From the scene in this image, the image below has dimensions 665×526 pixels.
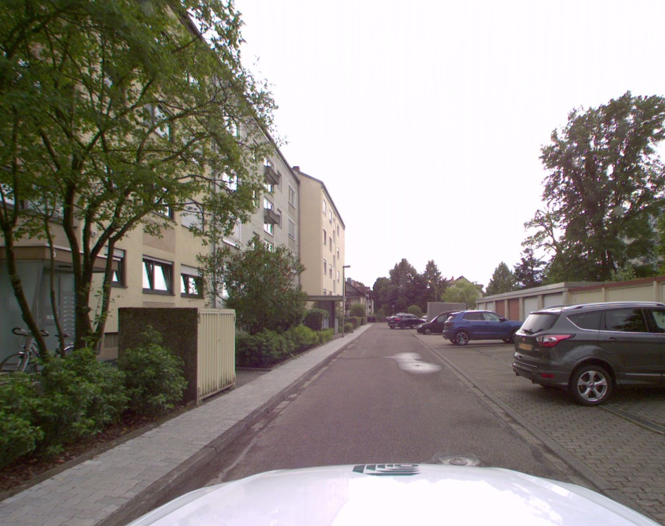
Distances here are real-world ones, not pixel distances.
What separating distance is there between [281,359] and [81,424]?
8315 mm

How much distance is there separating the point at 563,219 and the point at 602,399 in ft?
114

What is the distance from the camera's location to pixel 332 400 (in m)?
7.10

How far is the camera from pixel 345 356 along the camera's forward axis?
47.7ft

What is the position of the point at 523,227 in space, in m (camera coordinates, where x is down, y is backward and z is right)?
(-3.81, -42.47, 21.03)

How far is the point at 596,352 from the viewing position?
6.04 metres

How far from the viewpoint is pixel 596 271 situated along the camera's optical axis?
3156 centimetres

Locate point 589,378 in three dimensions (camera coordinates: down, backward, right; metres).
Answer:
(1.87, -6.05, 4.28)

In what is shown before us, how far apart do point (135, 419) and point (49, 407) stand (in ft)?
5.18

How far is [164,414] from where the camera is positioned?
18.6 feet

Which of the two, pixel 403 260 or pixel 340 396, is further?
pixel 403 260

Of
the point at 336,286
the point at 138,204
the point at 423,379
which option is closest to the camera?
the point at 138,204

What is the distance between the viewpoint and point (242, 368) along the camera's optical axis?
10371 mm

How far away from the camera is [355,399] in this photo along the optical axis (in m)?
7.04

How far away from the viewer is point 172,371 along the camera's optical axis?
5843 millimetres

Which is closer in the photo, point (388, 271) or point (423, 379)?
point (423, 379)

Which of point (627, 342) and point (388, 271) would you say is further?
point (388, 271)

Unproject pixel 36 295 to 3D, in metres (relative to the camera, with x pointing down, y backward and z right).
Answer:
(0.70, -8.91, -5.91)

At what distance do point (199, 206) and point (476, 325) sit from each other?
13.8 m

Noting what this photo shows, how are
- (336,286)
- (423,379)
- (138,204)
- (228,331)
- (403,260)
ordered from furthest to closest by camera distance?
(403,260) → (336,286) → (423,379) → (228,331) → (138,204)

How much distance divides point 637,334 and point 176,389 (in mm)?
7463

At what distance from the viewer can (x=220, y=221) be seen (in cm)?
786

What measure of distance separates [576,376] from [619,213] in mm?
30096
